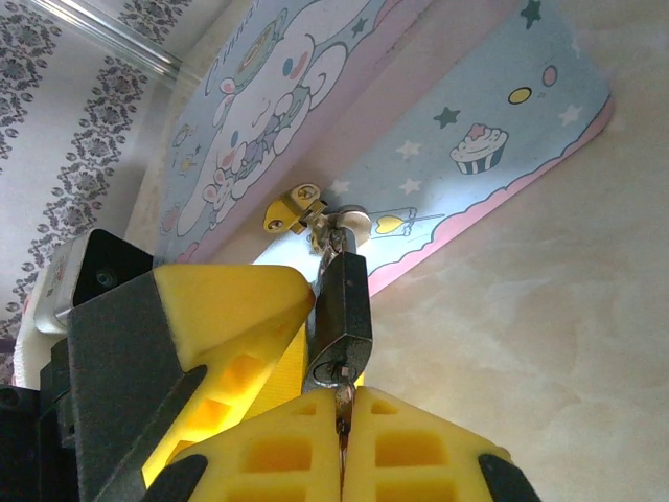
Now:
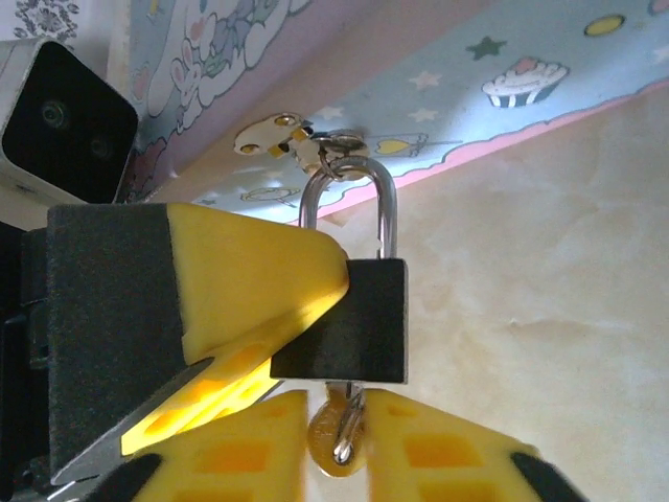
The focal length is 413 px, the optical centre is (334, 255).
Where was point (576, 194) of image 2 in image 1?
[559, 382]
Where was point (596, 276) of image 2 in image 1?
[584, 470]
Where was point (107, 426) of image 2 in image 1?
moved
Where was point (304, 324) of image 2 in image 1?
moved
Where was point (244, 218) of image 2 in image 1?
moved
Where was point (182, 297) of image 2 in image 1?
moved
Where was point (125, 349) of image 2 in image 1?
moved
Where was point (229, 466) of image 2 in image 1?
on the gripper
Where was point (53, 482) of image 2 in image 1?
out of view
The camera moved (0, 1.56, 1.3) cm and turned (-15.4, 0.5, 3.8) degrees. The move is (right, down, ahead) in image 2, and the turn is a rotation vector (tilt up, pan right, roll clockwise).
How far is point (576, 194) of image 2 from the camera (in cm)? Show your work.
Same point in image 1: (559, 382)
Lens distortion: small
With the camera's turn undone = (559, 382) rotated by (15.4, -0.5, -3.8) degrees = (550, 253)
Parallax in y = 253 - 194 = 59 px
Pixels from centre = 253 - 255 = -2 px
Depth = (focal length * move down - pixels from centre * move ahead) / parallax = (413 * 1.56 - (-2) * 1.3) / 59 = (644.28 - (-2.6)) / 59 = 646.88 / 59 = 11.0 cm
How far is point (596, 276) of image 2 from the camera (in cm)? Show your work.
Same point in image 1: (584, 470)
Lens distortion: small
With the camera's turn undone = (584, 470) rotated by (15.4, -0.5, -3.8) degrees = (566, 328)
Parallax in y = 328 - 276 = 52 px
Pixels from centre = 328 - 255 = 73 px
Depth = (focal length * move down - pixels from centre * move ahead) / parallax = (413 * 1.56 - 73 * 1.3) / 52 = (644.28 - 94.9) / 52 = 549.38 / 52 = 10.6 cm
